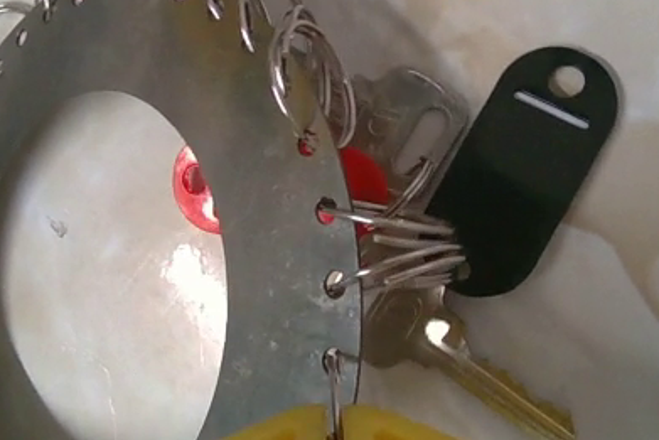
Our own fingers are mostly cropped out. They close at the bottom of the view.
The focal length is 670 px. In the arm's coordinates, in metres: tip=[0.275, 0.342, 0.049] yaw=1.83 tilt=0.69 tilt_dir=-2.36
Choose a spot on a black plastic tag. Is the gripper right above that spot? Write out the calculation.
Black plastic tag: at (533, 142)
Spot straight below the gripper: (410, 395)
Offset right in the picture ≈ 0.025 m
Offset up in the picture ≈ 0.047 m
Picture right, in the arm's axes = (cos(yaw), sin(yaw)) = (cos(1.83), sin(1.83)) = (-0.256, 0.967)
Picture up, in the arm's axes = (-sin(yaw), cos(yaw)) = (-0.967, -0.256)
Move = offset right × picture right + offset up × picture up = 0.025 × (-0.256, 0.967) + 0.047 × (-0.967, -0.256) = (-0.052, 0.012) m
New position = tip + move = (0.275, 0.342) + (-0.052, 0.012) = (0.223, 0.354) m
Distance to move = √((-0.052)² + 0.012²) = 0.053 m
Lined up (within 0.02 m)? 0.053 ≥ 0.02, so no
